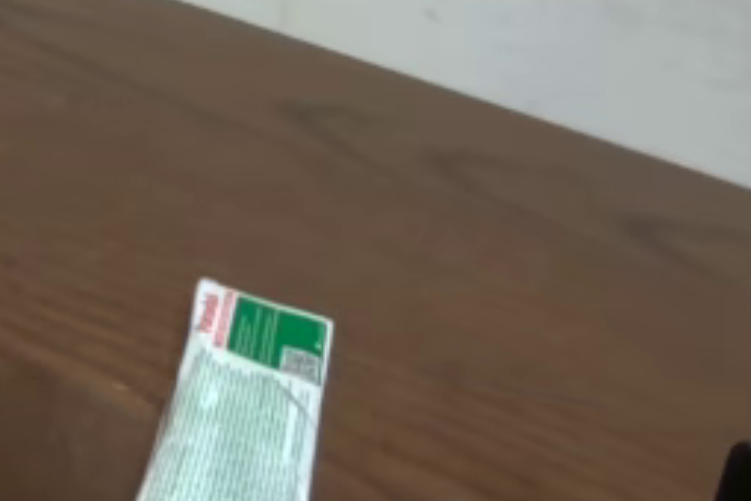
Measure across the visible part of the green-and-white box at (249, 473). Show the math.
Real size ≈ 4.6 cm
Endpoints: (157, 444), (309, 493)
Apparent size = √((309 − 157)² + (493 − 444)²) = 160 px
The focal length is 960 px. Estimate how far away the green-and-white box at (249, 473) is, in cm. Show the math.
Depth = focal length × real size / apparent size = 960 × 4.6 / 160 = 27.6 cm
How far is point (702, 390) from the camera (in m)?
0.42
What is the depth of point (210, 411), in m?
0.29
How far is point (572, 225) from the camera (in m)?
0.51
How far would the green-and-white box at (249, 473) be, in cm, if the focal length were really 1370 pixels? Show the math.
Depth = focal length × real size / apparent size = 1370 × 4.6 / 160 = 39.4 cm
